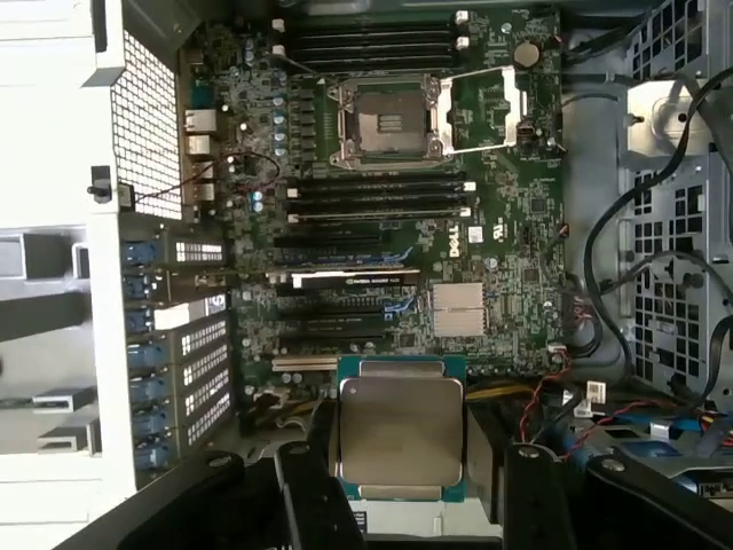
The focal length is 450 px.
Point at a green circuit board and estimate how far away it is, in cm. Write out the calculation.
Pixel: (286, 111)
Edges: (218, 206), (562, 188)
Apparent span = sqrt((562 - 218)^2 + (206 - 188)^2) = 344 px
Real span ≈ 28.9 cm
Depth = focal length * real span / apparent span = 450 * 28.9 / 344 = 37.8 cm
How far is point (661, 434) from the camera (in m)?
0.304
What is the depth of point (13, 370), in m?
0.409
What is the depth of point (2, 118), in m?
0.404
